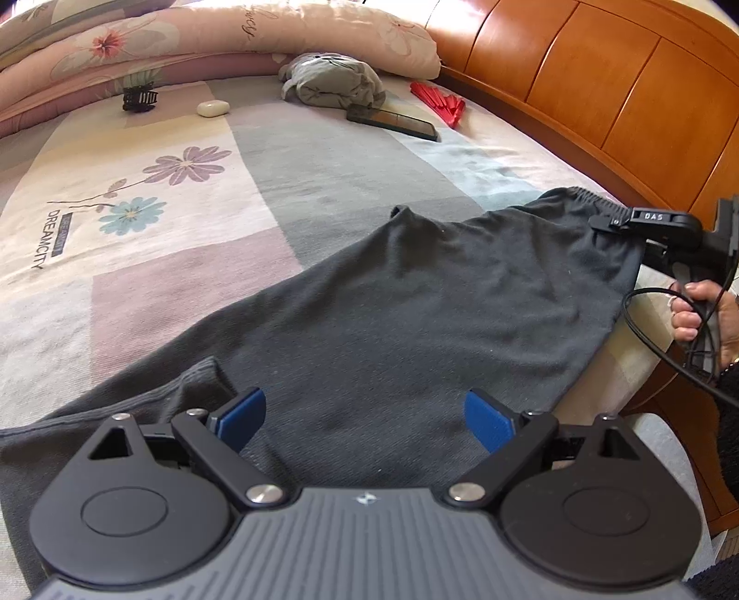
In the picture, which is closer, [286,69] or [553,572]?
[553,572]

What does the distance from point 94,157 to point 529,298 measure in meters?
0.573

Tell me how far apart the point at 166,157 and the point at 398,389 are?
1.305ft

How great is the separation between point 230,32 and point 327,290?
0.711m

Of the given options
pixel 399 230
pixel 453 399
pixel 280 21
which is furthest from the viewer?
pixel 280 21

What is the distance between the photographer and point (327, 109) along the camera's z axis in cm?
52.7

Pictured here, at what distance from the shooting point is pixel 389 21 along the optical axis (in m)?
0.716

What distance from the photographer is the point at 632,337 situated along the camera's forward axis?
299 mm

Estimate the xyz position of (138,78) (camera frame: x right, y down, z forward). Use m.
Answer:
(-0.508, -0.521, 0.505)

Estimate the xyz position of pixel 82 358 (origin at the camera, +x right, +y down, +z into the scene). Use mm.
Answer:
(-191, 32, 172)

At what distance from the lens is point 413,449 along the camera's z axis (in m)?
0.178

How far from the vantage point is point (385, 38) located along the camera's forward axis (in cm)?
70.7

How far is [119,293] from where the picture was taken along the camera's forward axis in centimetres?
21.3

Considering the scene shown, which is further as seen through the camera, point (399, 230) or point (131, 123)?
point (131, 123)

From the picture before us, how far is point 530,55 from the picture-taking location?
659mm

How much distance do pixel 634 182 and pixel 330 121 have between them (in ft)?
2.124

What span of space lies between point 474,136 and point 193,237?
0.562 metres

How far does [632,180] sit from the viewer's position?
546 millimetres

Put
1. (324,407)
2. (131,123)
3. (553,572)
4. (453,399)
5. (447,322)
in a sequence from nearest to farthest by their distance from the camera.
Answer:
1. (553,572)
2. (324,407)
3. (453,399)
4. (447,322)
5. (131,123)

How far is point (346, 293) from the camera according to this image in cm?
23.8

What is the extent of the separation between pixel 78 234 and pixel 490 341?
385 millimetres

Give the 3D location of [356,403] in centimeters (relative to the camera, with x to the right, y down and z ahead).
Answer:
(-0.5, 5.2, 18.9)

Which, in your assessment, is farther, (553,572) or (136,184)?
(136,184)
